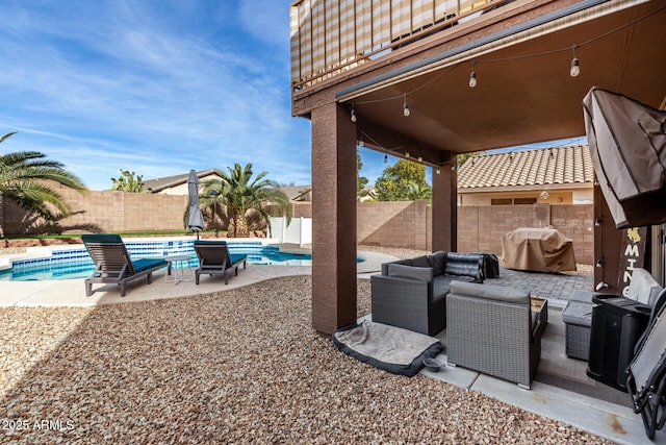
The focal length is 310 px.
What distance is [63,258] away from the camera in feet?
34.2

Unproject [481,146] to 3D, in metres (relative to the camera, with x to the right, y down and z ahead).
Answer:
(3.30, -1.69, 6.84)

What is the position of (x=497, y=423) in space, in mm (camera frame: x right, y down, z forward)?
(1226, 1493, 2283)

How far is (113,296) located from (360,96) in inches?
217

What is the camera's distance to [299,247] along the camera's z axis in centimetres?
1348

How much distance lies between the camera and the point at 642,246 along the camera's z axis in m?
4.45

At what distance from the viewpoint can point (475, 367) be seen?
3.00 m

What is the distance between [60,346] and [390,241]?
11022 mm

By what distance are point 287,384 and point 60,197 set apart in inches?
522

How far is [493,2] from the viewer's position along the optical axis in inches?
99.3

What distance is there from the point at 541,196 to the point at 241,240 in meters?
12.9

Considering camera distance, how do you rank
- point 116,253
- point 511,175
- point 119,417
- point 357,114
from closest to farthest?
1. point 119,417
2. point 357,114
3. point 116,253
4. point 511,175

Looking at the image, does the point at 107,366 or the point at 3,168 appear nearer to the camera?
the point at 107,366

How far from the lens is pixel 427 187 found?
85.1ft

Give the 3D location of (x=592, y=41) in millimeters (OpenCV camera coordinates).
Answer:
(2231, -1556, 2639)

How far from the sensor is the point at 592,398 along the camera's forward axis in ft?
8.39

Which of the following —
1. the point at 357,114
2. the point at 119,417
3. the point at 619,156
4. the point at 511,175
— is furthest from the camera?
the point at 511,175

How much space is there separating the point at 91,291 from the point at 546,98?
797 centimetres

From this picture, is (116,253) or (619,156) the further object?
(116,253)

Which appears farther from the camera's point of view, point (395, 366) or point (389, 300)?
point (389, 300)

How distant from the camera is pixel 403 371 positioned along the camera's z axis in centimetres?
300

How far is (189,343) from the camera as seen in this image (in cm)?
372

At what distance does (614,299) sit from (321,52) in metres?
4.10
